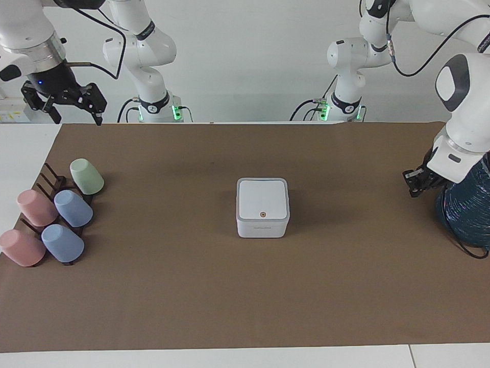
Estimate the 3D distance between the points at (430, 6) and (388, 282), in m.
0.690
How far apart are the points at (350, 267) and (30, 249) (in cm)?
88.6
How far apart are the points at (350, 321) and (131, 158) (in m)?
0.885
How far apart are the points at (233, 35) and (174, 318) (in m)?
1.367
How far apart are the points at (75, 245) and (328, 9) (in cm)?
148.2
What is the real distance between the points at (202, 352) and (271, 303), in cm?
21.1
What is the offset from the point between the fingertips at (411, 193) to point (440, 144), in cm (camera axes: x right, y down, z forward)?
-4.2, -9.9, -19.3
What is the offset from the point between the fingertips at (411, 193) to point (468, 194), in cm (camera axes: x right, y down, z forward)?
20.4, 0.4, 9.1
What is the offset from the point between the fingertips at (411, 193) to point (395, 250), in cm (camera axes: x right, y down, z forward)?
3.2, 17.3, 15.9
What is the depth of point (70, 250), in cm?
85.5
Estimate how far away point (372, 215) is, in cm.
100.7
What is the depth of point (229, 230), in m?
0.966
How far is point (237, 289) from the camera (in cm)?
86.0
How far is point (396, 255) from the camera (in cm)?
92.8
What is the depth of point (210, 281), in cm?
87.4
